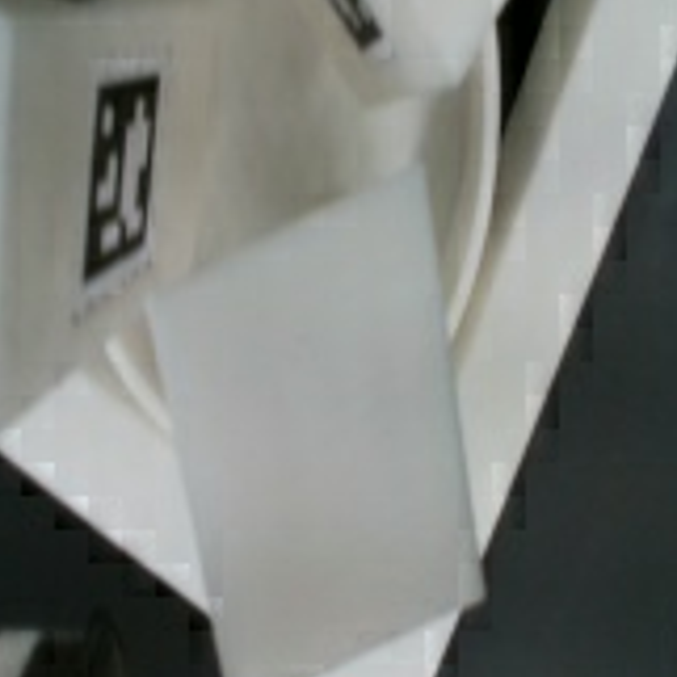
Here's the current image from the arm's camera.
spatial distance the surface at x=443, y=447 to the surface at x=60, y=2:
7 cm
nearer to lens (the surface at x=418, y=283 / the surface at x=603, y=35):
the surface at x=418, y=283
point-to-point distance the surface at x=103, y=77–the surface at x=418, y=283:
6 cm
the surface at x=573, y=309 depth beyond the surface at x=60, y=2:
5 cm
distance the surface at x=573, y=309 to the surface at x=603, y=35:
4 cm
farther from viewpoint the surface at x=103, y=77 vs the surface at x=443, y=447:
the surface at x=103, y=77
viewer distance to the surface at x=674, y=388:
19 cm
